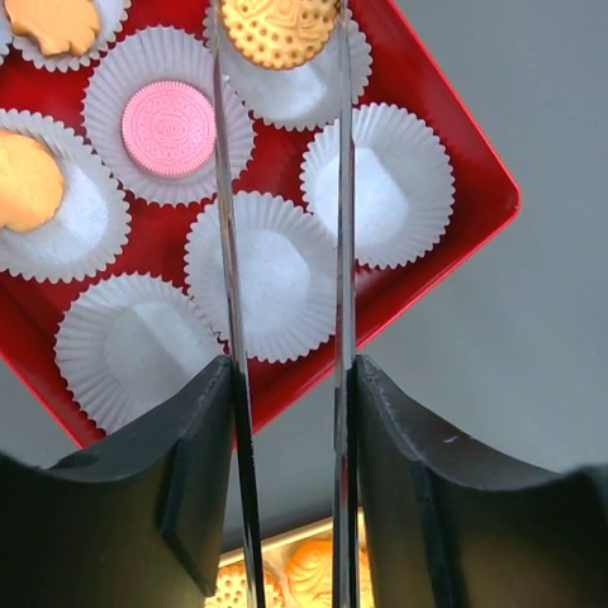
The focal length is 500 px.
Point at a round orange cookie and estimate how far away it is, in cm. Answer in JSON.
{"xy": [231, 579], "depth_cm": 23.3}
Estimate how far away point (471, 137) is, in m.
0.206
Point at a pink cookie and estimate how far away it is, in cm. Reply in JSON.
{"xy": [170, 119], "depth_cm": 23.1}
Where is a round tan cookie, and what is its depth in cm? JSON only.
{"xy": [9, 176], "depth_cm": 20.9}
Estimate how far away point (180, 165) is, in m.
0.231
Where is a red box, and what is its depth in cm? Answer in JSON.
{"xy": [14, 310], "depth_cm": 20.8}
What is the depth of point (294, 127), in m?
0.234
